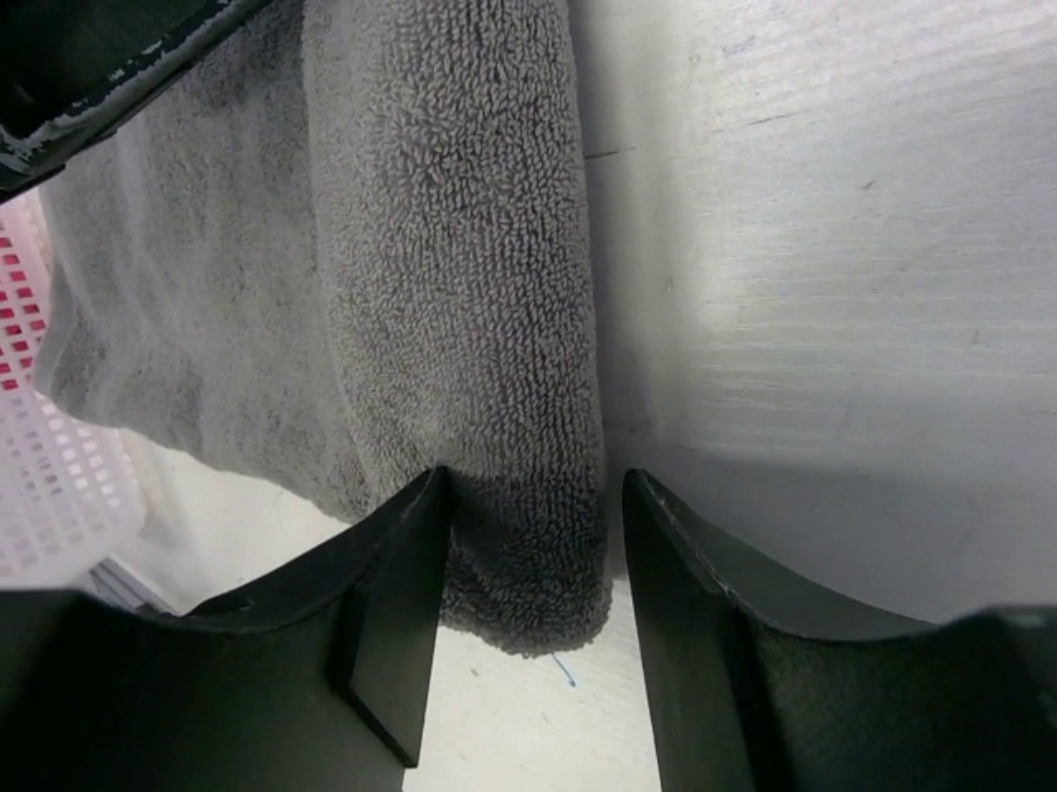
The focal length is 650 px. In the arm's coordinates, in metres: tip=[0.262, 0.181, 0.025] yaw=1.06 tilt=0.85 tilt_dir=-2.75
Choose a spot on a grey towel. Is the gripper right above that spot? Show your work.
Grey towel: at (281, 325)
Spot straight below the gripper: (535, 484)
Offset right in the picture ≈ -0.114 m
Offset up in the picture ≈ 0.017 m
Picture right, in the arm's axes = (cos(yaw), sin(yaw)) = (cos(1.06), sin(1.06)) = (0.489, 0.872)
Picture up, in the arm's axes = (-sin(yaw), cos(yaw)) = (-0.872, 0.489)
Move = offset right * picture right + offset up * picture up = -0.114 * (0.489, 0.872) + 0.017 * (-0.872, 0.489) = (-0.071, -0.091) m
Goal = tip + move = (0.262, 0.181) + (-0.071, -0.091) = (0.191, 0.090) m
Length of the move = sqrt((-0.071)^2 + (-0.091)^2) = 0.115 m
Lined up (within 0.02 m)? 0.115 >= 0.02, so no
